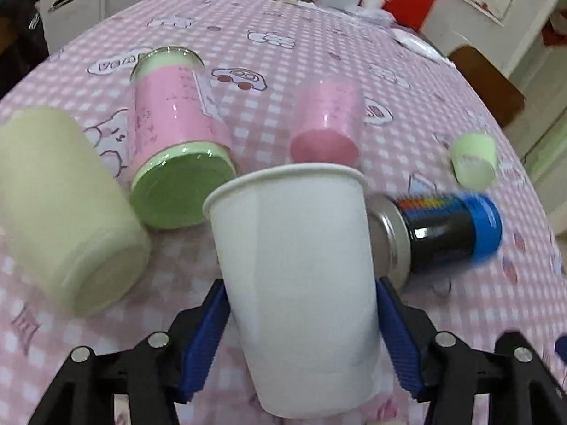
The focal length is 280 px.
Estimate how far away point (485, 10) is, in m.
0.86
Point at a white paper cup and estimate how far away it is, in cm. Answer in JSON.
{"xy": [297, 280], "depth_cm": 9.0}
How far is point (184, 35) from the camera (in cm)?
33.6
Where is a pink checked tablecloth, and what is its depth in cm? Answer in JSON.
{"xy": [251, 22], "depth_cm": 42.2}
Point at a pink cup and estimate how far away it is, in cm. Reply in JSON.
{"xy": [327, 124], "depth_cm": 19.9}
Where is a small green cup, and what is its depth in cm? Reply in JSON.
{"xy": [474, 159], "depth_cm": 27.1}
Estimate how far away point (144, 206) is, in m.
0.14
